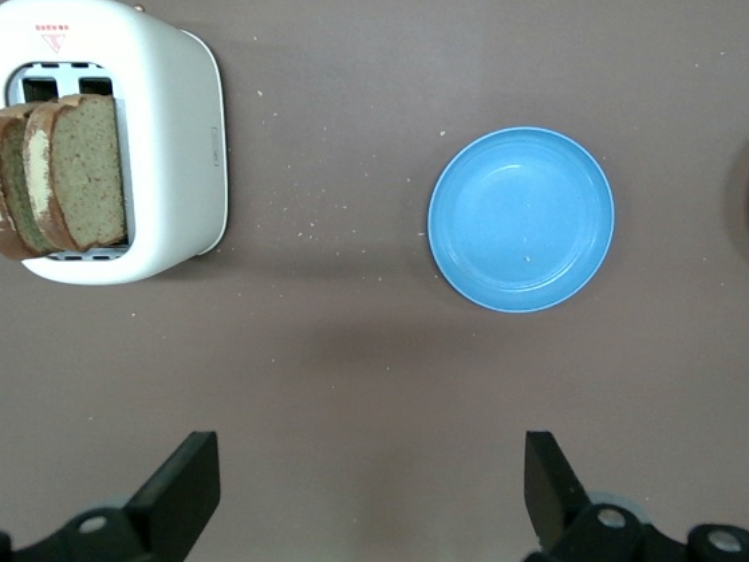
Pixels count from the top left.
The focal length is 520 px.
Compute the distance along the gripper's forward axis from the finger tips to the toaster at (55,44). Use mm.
Approx. 230 millimetres.
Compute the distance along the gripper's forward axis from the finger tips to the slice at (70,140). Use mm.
Approx. 187 millimetres.
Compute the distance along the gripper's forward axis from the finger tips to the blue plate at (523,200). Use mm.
Approx. 406 millimetres.
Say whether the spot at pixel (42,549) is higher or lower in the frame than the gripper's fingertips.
Lower.
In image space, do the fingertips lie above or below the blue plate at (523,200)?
Below.
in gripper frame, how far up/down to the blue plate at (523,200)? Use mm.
Up by 76 millimetres.
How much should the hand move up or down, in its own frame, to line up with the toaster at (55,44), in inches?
Up by 7.5 inches.
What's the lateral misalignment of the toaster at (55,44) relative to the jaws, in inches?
Left by 9.8 inches.
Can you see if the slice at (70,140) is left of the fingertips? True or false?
True.
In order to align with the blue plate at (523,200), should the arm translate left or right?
Right.
